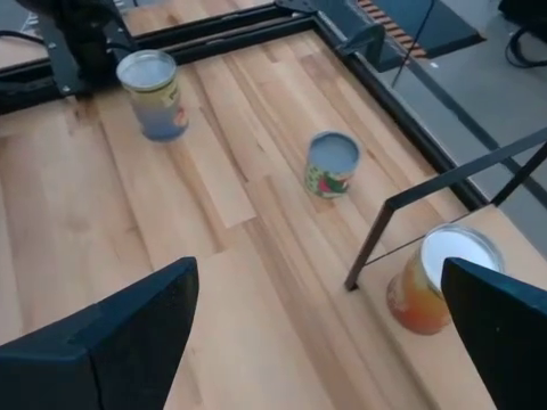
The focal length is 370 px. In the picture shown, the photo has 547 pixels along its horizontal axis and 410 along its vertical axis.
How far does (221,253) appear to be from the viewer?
43.9 cm

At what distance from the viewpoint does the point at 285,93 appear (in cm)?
58.4

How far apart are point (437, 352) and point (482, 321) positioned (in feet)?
0.978

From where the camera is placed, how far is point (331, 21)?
0.662 meters

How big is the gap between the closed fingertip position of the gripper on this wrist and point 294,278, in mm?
323

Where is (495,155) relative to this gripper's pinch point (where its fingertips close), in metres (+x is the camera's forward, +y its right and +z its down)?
(0.184, 0.165, -0.060)

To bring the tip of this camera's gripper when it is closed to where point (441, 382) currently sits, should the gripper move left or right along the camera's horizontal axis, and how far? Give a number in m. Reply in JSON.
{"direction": "right", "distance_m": 0.139}

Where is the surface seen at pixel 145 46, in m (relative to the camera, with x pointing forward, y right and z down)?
(0.627, -0.213, -0.265)

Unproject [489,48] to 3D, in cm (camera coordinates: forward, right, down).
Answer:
(207.4, 125.0, -90.6)

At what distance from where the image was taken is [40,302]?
40.8 cm

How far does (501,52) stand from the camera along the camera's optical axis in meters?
2.052

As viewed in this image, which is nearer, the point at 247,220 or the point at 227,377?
the point at 227,377

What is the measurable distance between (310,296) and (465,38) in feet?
7.516

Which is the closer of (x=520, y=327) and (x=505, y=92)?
(x=520, y=327)

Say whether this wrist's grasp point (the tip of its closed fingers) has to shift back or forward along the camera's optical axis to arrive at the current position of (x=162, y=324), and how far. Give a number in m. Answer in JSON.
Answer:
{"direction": "back", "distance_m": 0.028}

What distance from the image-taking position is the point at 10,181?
49.3 centimetres

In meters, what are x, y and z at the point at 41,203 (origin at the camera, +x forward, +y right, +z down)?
(0.475, -0.290, -0.002)

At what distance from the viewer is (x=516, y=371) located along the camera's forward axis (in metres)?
0.076

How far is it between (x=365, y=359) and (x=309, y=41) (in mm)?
530

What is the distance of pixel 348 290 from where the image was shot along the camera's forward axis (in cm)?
41.4

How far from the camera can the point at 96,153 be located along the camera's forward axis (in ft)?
1.699

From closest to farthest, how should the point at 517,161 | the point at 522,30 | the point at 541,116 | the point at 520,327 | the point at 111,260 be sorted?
1. the point at 520,327
2. the point at 111,260
3. the point at 517,161
4. the point at 541,116
5. the point at 522,30

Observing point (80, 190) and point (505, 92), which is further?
point (505, 92)

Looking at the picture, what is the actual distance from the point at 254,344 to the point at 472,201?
1.084 ft

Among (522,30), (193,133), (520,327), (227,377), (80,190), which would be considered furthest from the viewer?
(522,30)

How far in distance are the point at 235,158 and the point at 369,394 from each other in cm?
33.0

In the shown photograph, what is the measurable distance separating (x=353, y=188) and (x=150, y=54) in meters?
0.311
